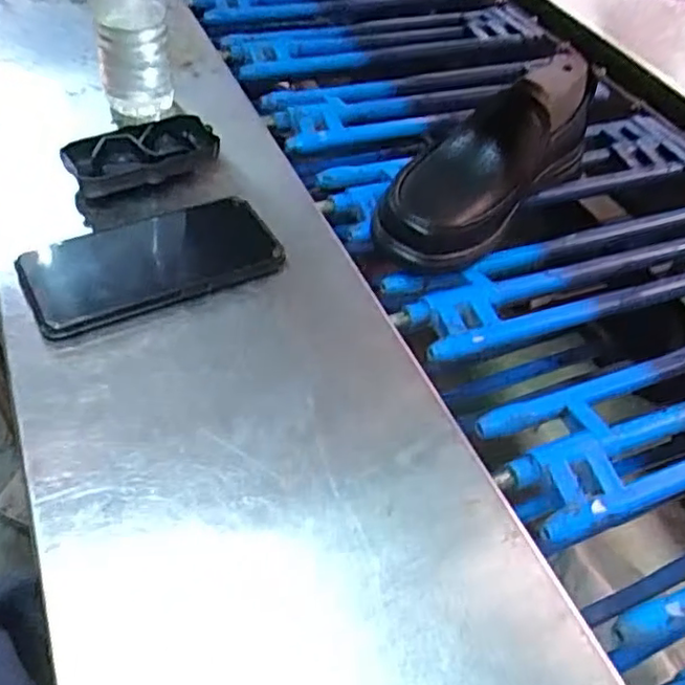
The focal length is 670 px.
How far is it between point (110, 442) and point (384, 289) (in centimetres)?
25.6

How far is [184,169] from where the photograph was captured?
0.527 m

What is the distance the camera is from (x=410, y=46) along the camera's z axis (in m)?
0.867

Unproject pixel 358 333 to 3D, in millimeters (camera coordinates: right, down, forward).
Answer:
(10, -6, 431)

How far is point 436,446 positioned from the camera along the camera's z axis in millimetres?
384

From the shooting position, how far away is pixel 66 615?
0.310 m

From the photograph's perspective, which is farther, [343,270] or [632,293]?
[632,293]

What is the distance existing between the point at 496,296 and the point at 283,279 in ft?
0.584

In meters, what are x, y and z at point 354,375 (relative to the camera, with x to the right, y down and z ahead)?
(0.007, 0.020, 0.411)

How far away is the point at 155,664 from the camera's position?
0.305 meters

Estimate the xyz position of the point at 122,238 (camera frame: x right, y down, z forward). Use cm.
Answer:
(-15.2, -7.2, 46.3)

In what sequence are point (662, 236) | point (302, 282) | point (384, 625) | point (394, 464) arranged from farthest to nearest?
1. point (662, 236)
2. point (302, 282)
3. point (394, 464)
4. point (384, 625)

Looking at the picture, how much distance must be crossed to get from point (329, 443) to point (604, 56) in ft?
2.396

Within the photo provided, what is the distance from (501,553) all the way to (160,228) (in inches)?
12.27

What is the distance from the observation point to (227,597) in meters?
0.323

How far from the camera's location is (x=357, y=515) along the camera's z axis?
350mm

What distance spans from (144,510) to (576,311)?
361mm

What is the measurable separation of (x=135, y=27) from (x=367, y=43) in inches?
14.93

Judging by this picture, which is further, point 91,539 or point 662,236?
point 662,236

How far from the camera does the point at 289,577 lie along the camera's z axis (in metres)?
0.327

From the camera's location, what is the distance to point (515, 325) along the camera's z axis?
50.7cm

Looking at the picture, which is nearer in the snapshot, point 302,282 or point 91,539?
point 91,539

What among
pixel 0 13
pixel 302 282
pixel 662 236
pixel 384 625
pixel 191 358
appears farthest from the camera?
pixel 0 13
